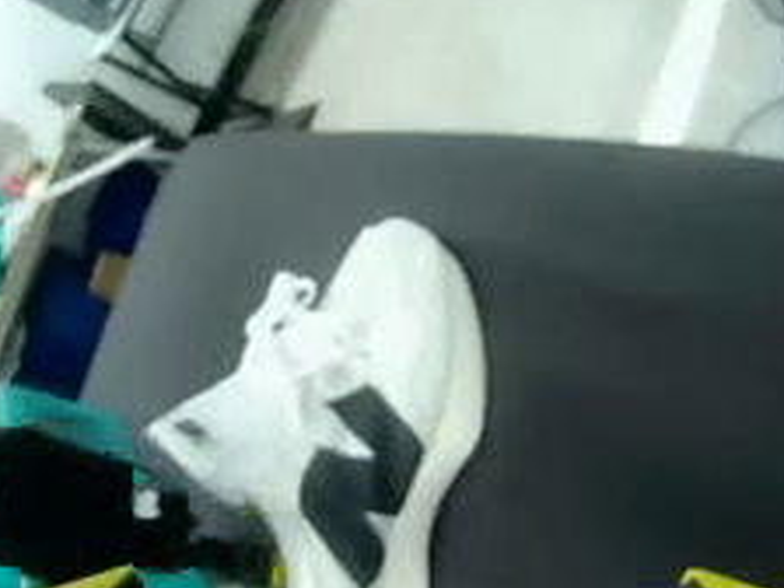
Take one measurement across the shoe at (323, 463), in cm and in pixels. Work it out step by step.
Real size ≈ 15.3 cm
Endpoints: (157, 420), (445, 495)
Size in pixels = sqrt((445 - 157)^2 + (495 - 420)^2) = 298 px
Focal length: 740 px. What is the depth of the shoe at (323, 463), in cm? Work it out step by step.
Depth = focal length * real size / size in pixels = 740 * 15.3 / 298 = 38.0 cm
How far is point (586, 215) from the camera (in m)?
0.39
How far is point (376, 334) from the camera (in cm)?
37.8
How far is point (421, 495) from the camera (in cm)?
37.6
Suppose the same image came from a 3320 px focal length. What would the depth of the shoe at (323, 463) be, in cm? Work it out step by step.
Depth = focal length * real size / size in pixels = 3320 * 15.3 / 298 = 170.5 cm
